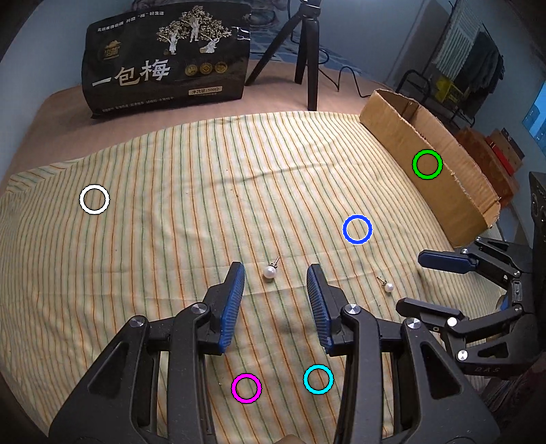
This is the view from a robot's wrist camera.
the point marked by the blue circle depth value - 18 centimeters.
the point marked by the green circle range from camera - 20 centimeters.
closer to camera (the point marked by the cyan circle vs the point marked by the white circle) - The point marked by the cyan circle.
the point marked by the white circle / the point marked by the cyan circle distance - 23 centimeters.
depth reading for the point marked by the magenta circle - 10 centimeters.
